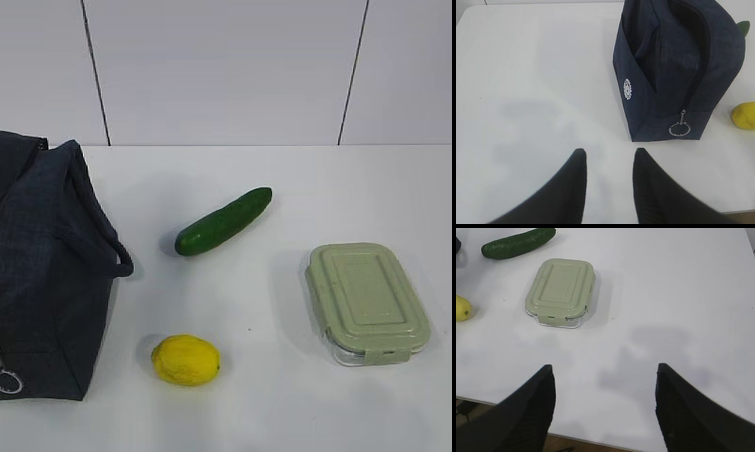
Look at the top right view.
how far in front of the tool tip is the small white round logo at (627, 88), along the approach
Answer:
Approx. 24.5 centimeters.
Lateral offset, tool tip to the small white round logo at (627, 88)?
Answer:
3.0 centimeters to the right or so.
